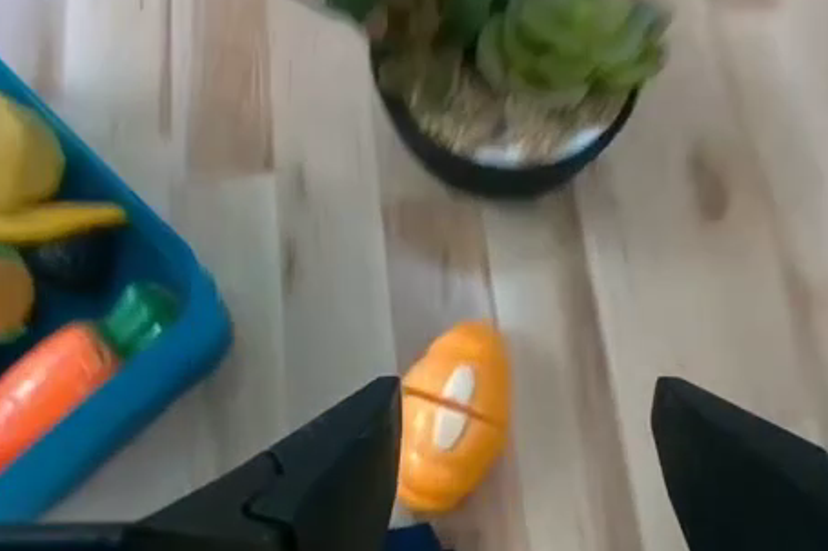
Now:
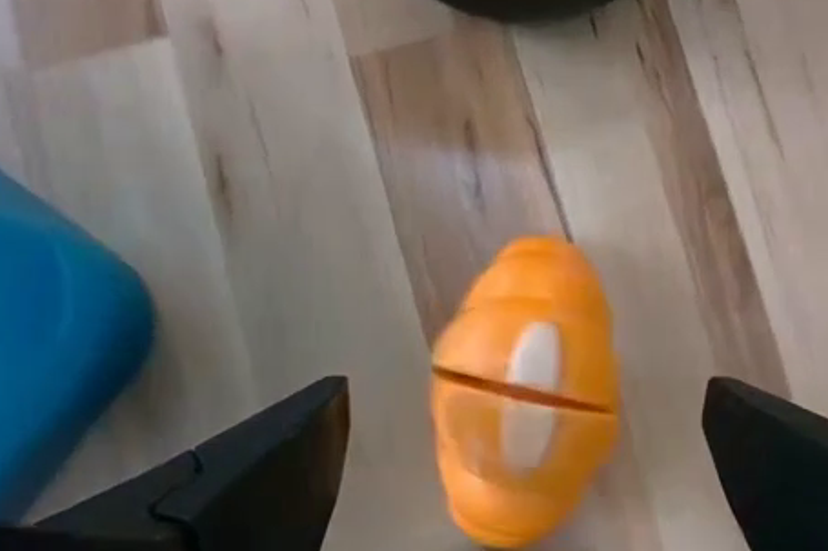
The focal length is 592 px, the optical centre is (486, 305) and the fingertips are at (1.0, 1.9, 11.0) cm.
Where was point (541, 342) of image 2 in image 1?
[464, 376]
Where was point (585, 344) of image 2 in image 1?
[489, 381]
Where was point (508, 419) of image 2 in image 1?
[439, 418]
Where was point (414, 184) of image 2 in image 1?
[406, 283]
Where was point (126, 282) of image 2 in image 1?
[226, 314]
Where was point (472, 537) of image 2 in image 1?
[407, 501]
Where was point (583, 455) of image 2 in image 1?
[479, 450]
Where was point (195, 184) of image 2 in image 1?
[273, 265]
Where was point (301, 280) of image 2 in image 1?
[327, 329]
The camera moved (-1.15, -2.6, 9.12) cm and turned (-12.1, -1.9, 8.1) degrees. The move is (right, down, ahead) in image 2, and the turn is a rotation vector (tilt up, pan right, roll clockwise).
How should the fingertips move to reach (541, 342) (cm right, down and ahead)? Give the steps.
Match in image 1: (464, 376)
Lens distortion: small
Without the rotation = (464, 376) rotated by (12.1, 1.9, -8.1) degrees = (485, 252)
Disparity in y = 252 - 342 = -90 px
Pixels from centre = 252 - 305 = -53 px
Depth = (focal length * move down - pixels from centre * move ahead) / disparity = (592 * (-2.6) - (-53) * 9.12) / (-90) = (-1539.2 - (-483.36)) / (-90) = -1055.84 / (-90) = 11.7 cm
Right of the camera = (x - centre x) * depth / focal length = (541 - 486) * 11.7 / 592 = 1.1 cm
Down from the camera = (y - centre y) * depth / focal length = (342 - 305) * 11.7 / 592 = 0.7 cm
From the fingertips = (right, down, depth) - fingertips = (1.1, 0.7, 11.7) - (1.0, 1.9, 11.0) = (0.1, -1.2, 0.7) cm
Would the fingertips close on that exact spot? maybe
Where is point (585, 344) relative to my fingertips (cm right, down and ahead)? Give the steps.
Match in image 1: (489, 381)
Lens distortion: small
Without the rotation = (489, 381) rotated by (12.1, 1.9, -8.1) degrees = (510, 253)
Disparity in y = 253 - 344 = -91 px
Pixels from centre = 253 - 305 = -52 px
Depth = (focal length * move down - pixels from centre * move ahead) / disparity = (592 * (-2.6) - (-52) * 9.12) / (-91) = (-1539.2 - (-474.24)) / (-91) = -1064.96 / (-91) = 11.7 cm
Right of the camera = (x - centre x) * depth / focal length = (585 - 486) * 11.7 / 592 = 2.0 cm
Down from the camera = (y - centre y) * depth / focal length = (344 - 305) * 11.7 / 592 = 0.8 cm
From the fingertips = (right, down, depth) - fingertips = (2.0, 0.8, 11.7) - (1.0, 1.9, 11.0) = (1.0, -1.1, 0.7) cm
Would the fingertips close on that exact spot? maybe
